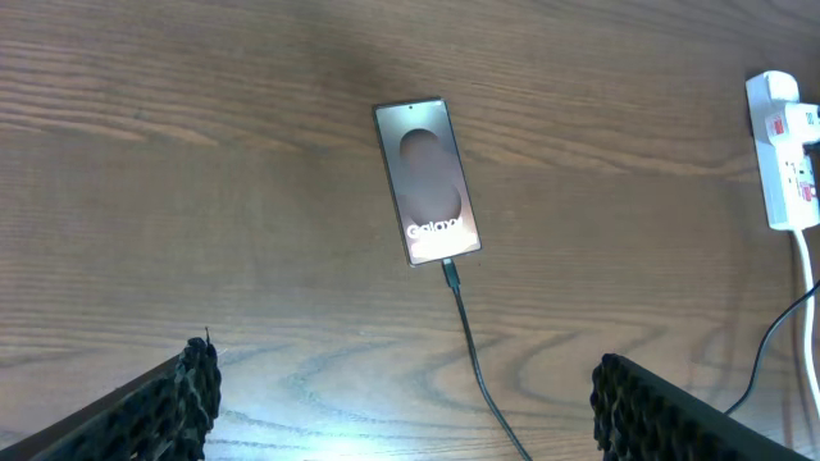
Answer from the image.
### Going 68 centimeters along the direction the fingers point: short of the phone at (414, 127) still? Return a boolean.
False

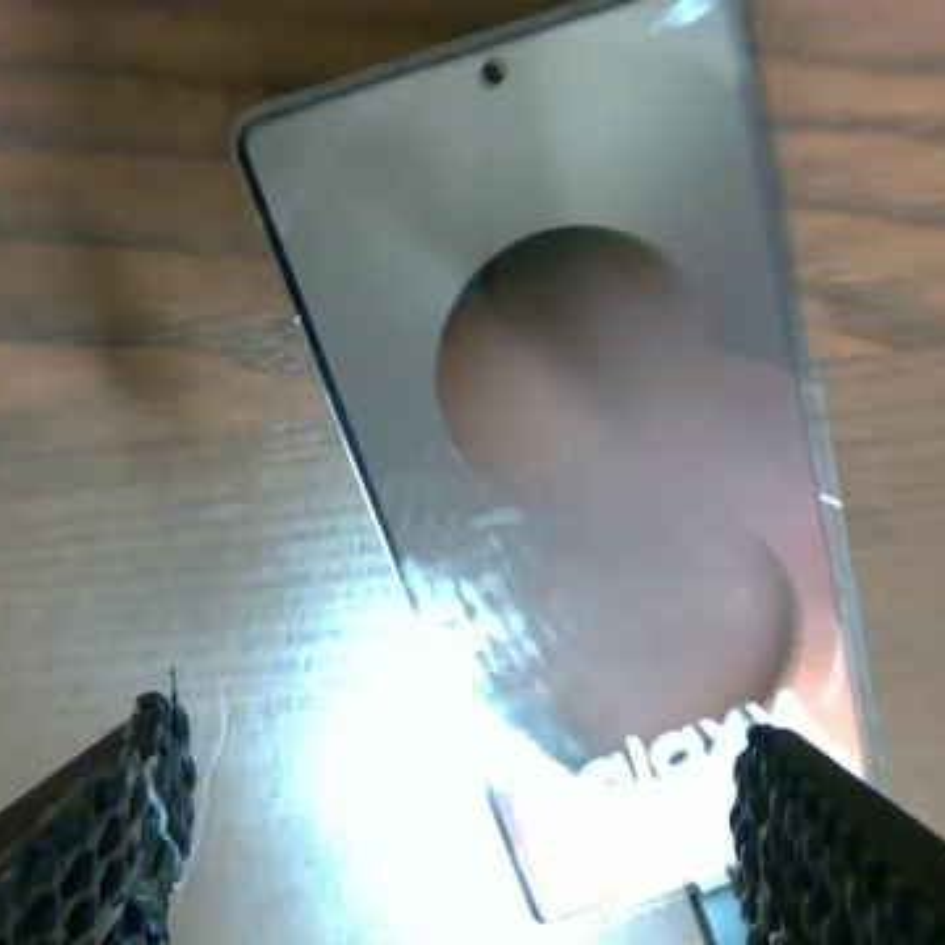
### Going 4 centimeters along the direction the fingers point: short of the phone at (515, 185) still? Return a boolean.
True

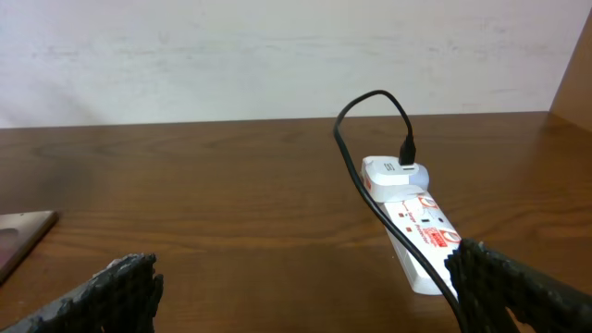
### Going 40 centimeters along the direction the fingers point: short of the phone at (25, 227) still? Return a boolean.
False

